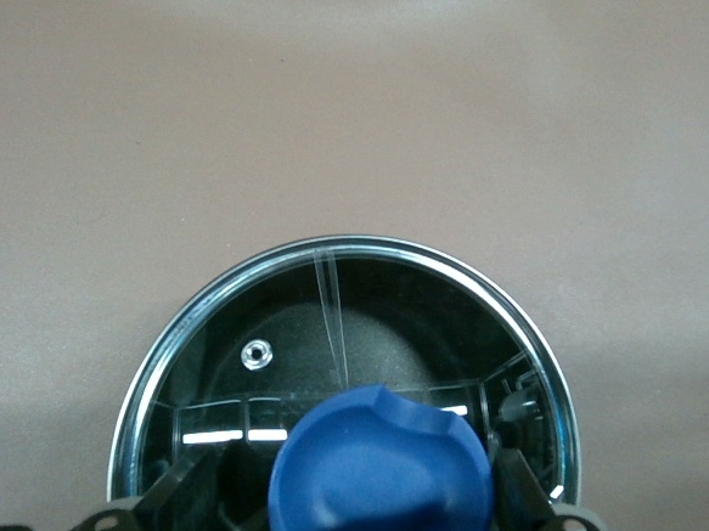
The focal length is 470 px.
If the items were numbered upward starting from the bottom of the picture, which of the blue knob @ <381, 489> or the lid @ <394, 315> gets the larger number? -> The lid.
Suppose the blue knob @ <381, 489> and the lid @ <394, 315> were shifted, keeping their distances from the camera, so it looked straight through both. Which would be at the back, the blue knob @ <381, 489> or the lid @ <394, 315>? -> The lid.
